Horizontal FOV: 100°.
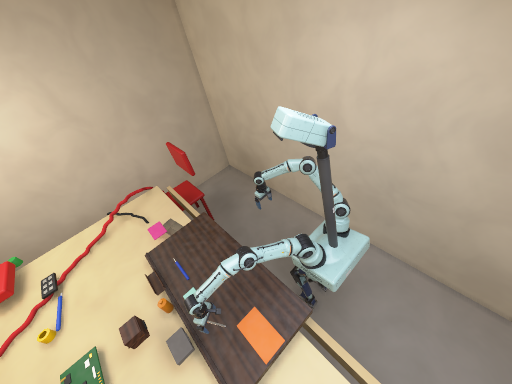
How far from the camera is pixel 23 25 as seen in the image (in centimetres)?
163.7

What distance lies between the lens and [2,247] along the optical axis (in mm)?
2086

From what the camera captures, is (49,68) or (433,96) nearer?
(433,96)

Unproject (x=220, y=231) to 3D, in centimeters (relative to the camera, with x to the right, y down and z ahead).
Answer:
(-26.3, 29.2, 158.0)

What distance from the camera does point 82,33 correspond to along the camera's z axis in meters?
1.860

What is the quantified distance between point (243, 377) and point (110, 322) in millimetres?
894

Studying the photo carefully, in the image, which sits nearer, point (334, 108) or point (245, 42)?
point (334, 108)

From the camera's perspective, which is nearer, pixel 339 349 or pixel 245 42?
pixel 339 349

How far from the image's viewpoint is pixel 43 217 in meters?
2.206

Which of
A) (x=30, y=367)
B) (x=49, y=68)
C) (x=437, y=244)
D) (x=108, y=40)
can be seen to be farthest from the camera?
(x=108, y=40)

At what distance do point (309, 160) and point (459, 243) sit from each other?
126.0cm

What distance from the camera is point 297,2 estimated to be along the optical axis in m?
1.339

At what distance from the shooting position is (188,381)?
1017mm

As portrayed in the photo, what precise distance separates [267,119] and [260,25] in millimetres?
781

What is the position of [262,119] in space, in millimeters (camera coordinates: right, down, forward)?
(69, -769, 2264)

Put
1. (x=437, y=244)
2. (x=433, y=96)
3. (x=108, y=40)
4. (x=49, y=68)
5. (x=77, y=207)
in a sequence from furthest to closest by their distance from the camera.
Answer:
(x=77, y=207) → (x=108, y=40) → (x=49, y=68) → (x=437, y=244) → (x=433, y=96)

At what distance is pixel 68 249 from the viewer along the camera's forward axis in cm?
181.2

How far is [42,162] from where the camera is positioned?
6.654 feet

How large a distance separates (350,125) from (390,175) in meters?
0.465

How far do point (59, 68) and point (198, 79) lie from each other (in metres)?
1.332

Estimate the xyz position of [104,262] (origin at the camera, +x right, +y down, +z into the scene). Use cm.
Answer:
(-116.2, 54.1, 163.7)

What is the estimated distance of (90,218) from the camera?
8.226ft

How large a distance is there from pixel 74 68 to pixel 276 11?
182.9 centimetres
